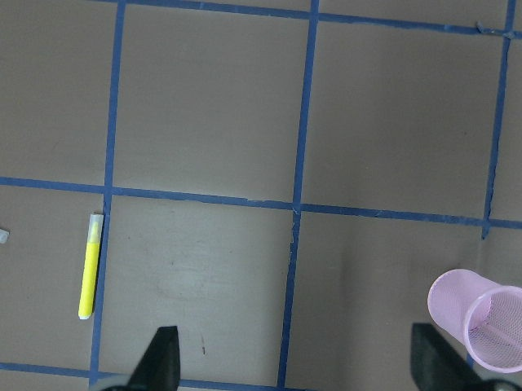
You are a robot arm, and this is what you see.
> How far past the fingertips, in the pointing direction, is the yellow pen at (x=89, y=267) in cm? Number only.
30.5
> Give me the side offset to the yellow pen at (x=89, y=267), measured from the fingertips. Answer in cm. Number only. Count right as positive.
-23.0
